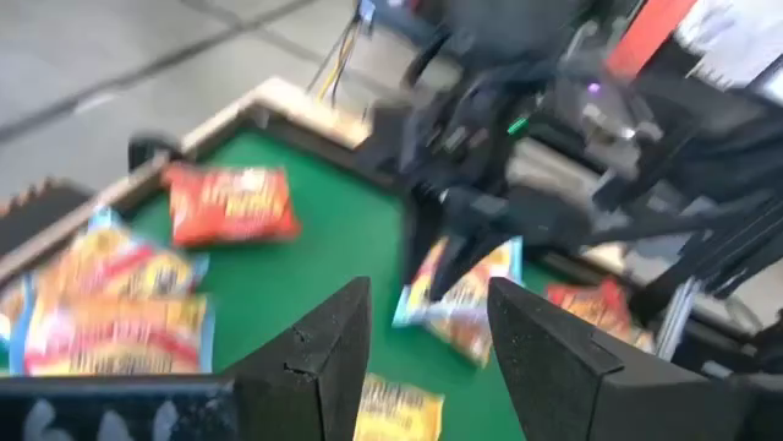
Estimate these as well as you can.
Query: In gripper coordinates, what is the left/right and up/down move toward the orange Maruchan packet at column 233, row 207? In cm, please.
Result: left: 20 / down: 9
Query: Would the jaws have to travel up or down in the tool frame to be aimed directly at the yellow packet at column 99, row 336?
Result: down
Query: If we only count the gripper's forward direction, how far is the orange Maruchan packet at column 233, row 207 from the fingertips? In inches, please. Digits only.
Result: 14
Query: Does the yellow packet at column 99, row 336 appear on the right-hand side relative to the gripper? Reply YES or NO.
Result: NO.
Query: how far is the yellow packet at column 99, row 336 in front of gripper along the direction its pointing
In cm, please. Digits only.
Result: 15
